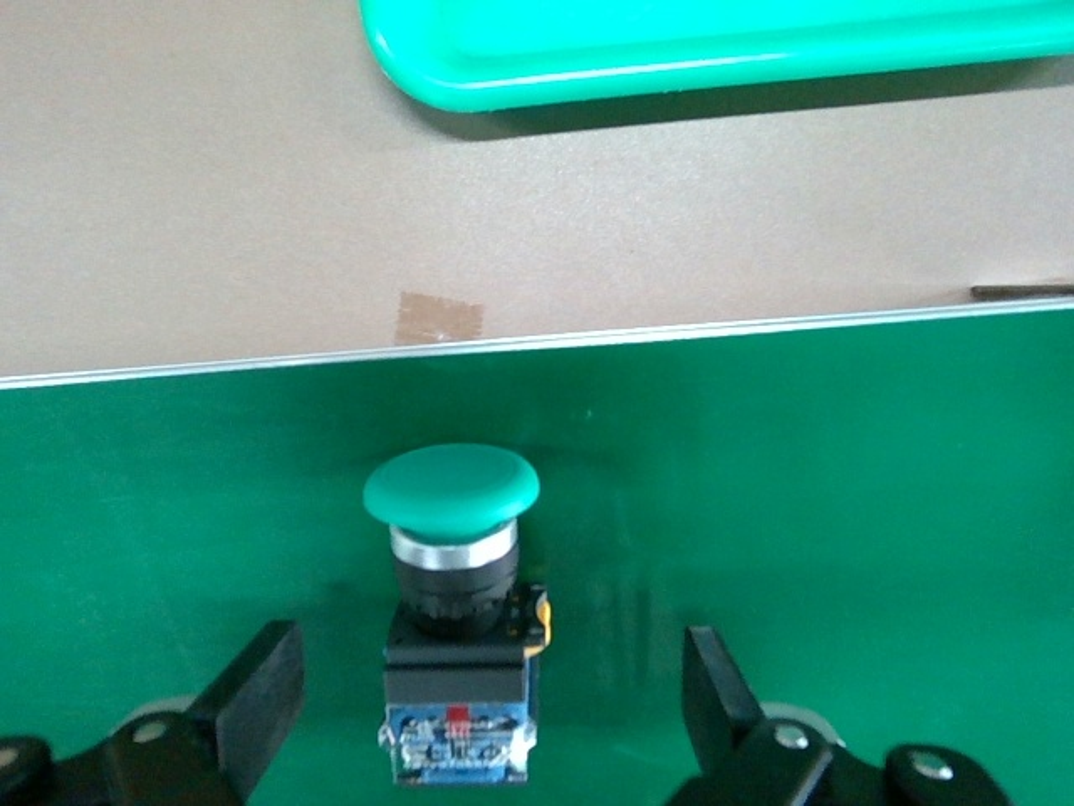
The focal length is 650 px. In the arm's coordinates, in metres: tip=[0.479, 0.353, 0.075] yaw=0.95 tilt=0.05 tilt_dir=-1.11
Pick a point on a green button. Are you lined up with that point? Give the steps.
Green button: at (448, 494)
Where the gripper would land: (498, 642)
Gap right in the picture ~ -0.009 m
Gap up in the picture ~ 0.042 m
Picture right, in the arm's axes = (cos(yaw), sin(yaw)) = (cos(0.95), sin(0.95)) = (0.582, 0.813)
Picture up, in the arm's axes = (-sin(yaw), cos(yaw)) = (-0.813, 0.582)
Move = gap right * picture right + gap up * picture up = -0.009 * (0.582, 0.813) + 0.042 * (-0.813, 0.582) = (-0.039, 0.017) m
Goal = tip + move = (0.479, 0.353) + (-0.039, 0.017) = (0.440, 0.370) m
Distance to move = sqrt((-0.039)**2 + 0.017**2) = 0.043 m
Lined up (within 0.02 m)? 0.043 >= 0.02, so no
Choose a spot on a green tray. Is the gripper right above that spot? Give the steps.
Green tray: at (460, 54)
Where the gripper would land: (498, 642)
Gap right in the picture ~ -0.014 m
Gap up in the picture ~ 0.164 m
Picture right, in the arm's axes = (cos(yaw), sin(yaw)) = (cos(0.95), sin(0.95)) = (0.582, 0.813)
Picture up, in the arm's axes = (-sin(yaw), cos(yaw)) = (-0.813, 0.582)
Move = gap right * picture right + gap up * picture up = -0.014 * (0.582, 0.813) + 0.164 * (-0.813, 0.582) = (-0.141, 0.084) m
Goal = tip + move = (0.479, 0.353) + (-0.141, 0.084) = (0.338, 0.437) m
Distance to move = sqrt((-0.141)**2 + 0.084**2) = 0.164 m
Lined up (within 0.02 m)? 0.164 >= 0.02, so no
